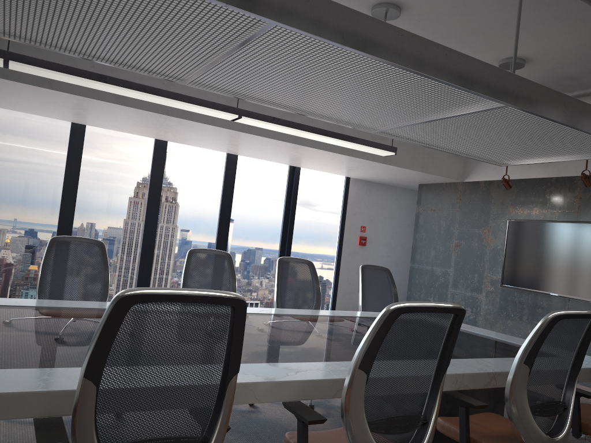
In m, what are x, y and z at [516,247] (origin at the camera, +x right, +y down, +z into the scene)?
(3.00, 0.36, 6.94)

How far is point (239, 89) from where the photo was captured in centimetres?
352

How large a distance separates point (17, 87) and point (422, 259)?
6361mm

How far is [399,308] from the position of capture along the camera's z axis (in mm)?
1826

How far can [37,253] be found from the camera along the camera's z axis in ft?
22.5

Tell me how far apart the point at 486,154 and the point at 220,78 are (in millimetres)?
2677

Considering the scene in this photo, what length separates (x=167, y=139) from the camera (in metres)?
7.33

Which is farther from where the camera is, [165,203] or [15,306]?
[165,203]

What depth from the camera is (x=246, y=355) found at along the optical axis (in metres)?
2.48

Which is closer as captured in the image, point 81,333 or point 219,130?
point 81,333

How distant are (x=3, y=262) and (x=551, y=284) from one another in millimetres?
7029

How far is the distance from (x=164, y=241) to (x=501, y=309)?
498 centimetres

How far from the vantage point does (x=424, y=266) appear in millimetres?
8559

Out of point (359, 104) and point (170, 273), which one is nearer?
point (359, 104)

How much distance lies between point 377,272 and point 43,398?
3926mm

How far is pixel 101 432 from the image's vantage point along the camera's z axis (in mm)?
1503

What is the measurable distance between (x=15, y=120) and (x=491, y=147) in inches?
230

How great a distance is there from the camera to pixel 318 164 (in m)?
7.96

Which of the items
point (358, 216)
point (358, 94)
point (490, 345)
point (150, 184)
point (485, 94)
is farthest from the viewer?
point (358, 216)

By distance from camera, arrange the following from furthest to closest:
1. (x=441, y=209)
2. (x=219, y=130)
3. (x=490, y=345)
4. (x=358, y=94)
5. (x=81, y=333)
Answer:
(x=441, y=209) → (x=219, y=130) → (x=490, y=345) → (x=358, y=94) → (x=81, y=333)

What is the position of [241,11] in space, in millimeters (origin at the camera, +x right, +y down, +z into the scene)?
(-235, -916, 2228)

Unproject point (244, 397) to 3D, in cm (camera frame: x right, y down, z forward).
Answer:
(-20, 69, 202)

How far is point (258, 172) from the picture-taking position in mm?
8432
